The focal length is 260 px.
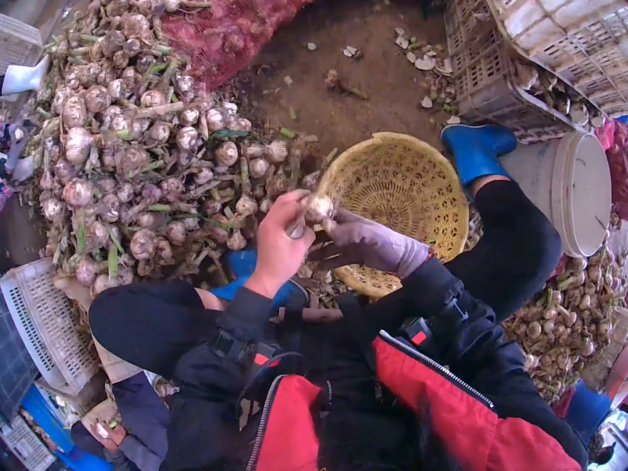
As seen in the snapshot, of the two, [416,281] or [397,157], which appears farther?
[397,157]

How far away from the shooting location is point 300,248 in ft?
1.090

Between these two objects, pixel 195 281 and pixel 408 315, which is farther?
pixel 195 281

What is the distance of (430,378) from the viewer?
0.186m

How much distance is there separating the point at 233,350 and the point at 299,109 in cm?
56.8

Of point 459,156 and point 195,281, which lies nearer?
point 459,156

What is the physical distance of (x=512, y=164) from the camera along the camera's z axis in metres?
0.512

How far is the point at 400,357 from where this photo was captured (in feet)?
0.750

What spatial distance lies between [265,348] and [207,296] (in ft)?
0.608

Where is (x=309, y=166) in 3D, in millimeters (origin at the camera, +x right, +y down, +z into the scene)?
(-11, -175, 643)

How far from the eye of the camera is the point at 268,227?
328 mm

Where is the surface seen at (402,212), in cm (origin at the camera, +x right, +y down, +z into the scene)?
(22.5, -5.7, 62.9)

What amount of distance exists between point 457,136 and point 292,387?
62.0 cm

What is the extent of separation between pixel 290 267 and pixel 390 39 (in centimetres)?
69.4

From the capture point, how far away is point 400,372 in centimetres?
21.3

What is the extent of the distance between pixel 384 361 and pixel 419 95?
664 millimetres

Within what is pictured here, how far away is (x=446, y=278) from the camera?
30.4 cm

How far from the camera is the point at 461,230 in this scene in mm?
517

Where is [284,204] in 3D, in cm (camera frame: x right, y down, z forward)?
(-3.9, -4.0, 33.6)

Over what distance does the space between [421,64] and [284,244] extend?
2.131ft

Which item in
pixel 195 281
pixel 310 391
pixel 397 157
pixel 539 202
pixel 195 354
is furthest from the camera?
pixel 195 281

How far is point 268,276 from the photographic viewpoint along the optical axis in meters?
0.325

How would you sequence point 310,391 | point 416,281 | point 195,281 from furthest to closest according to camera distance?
point 195,281
point 416,281
point 310,391
